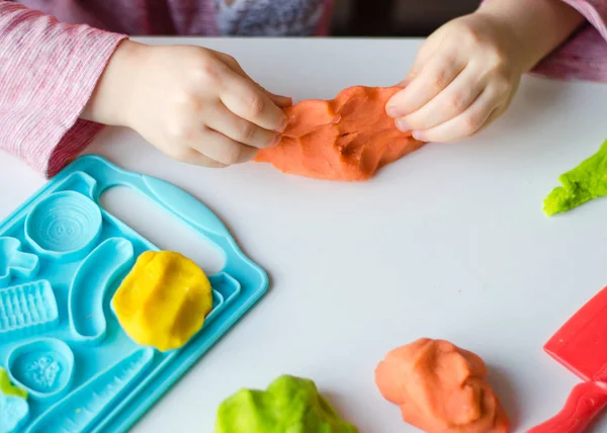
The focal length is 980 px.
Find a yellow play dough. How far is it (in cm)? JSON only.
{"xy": [163, 299], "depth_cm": 45.1}
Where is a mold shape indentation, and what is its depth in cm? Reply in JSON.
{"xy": [96, 287], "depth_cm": 46.7}
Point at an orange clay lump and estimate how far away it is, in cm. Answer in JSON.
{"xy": [340, 137], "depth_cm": 50.3}
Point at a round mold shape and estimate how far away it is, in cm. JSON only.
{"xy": [64, 226], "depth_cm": 48.7}
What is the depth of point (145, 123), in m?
0.500
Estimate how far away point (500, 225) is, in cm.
49.7
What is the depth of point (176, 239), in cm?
48.9
